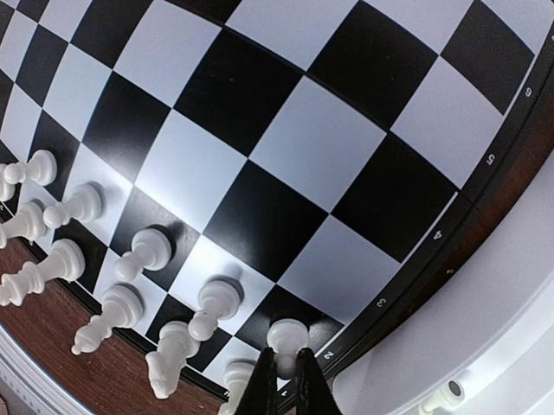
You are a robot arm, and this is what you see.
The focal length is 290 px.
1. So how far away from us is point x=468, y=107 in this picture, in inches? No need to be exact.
3 inches
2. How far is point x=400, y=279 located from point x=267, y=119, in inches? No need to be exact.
3 inches
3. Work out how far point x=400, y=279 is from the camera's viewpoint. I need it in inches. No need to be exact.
4 inches
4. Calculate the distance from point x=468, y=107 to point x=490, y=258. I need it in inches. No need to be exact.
2 inches
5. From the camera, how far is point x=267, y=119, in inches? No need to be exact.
3 inches
